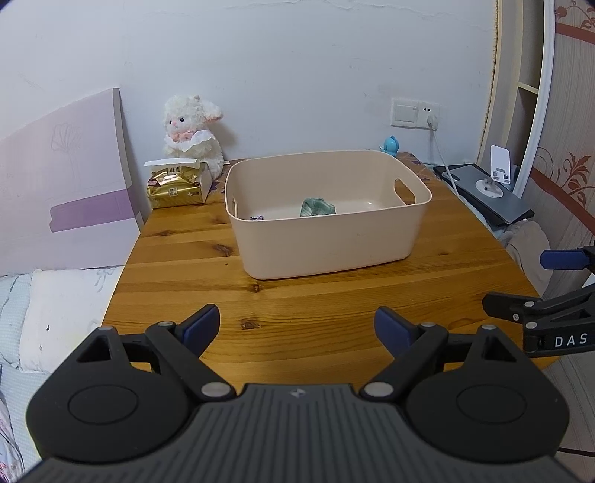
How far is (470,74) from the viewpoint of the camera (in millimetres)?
653

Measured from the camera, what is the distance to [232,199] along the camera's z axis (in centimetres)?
41.4

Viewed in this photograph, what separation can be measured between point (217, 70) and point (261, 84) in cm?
12.6

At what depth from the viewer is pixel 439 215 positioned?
1.759 ft

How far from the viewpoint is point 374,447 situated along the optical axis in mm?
41

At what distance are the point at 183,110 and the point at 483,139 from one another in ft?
3.217

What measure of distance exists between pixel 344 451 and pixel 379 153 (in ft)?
1.701

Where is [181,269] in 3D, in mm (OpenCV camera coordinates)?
(-194, 46, 432)

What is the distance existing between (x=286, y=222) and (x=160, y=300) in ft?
0.763

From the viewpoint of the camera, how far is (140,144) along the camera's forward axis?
687 millimetres

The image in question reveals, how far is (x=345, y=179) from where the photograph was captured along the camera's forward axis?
20.68 inches

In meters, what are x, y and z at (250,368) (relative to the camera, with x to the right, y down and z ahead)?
(-0.056, 0.149, 0.301)

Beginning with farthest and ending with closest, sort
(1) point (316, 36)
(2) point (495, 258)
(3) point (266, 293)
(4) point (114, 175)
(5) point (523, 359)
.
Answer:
(4) point (114, 175) → (1) point (316, 36) → (2) point (495, 258) → (3) point (266, 293) → (5) point (523, 359)

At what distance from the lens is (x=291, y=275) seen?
40.1 centimetres

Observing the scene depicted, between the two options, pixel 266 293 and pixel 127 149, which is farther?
pixel 127 149

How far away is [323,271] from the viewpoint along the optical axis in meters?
0.405

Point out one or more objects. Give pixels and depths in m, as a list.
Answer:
- gold tissue pack [175, 184]: 0.562 m
- wooden table [305, 308]: 0.369 m
- white plush lamb [192, 134]: 0.599 m
- beige plastic bin [335, 245]: 0.368 m
- crumpled green cloth [316, 206]: 0.472 m
- pink board [63, 186]: 0.614 m

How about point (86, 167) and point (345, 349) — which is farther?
point (86, 167)
